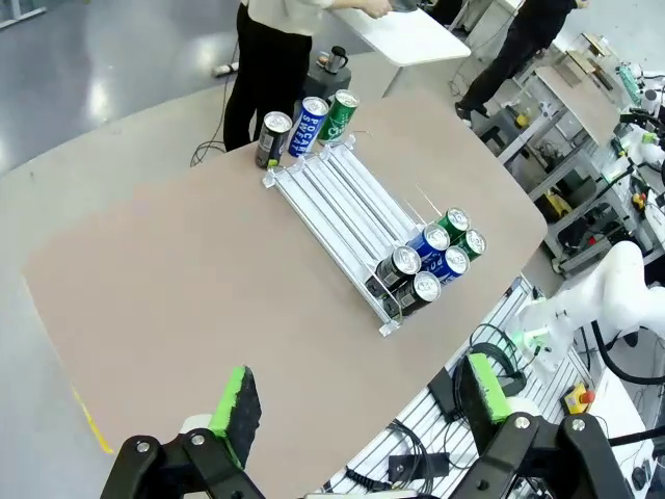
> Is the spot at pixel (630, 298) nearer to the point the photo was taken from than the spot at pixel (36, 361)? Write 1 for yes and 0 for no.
1
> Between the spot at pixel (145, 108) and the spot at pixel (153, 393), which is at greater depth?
the spot at pixel (145, 108)
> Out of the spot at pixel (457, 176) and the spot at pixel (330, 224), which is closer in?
the spot at pixel (330, 224)
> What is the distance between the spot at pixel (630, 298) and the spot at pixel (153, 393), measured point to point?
roughly 94.8 cm
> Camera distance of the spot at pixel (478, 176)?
roughly 98.2 cm
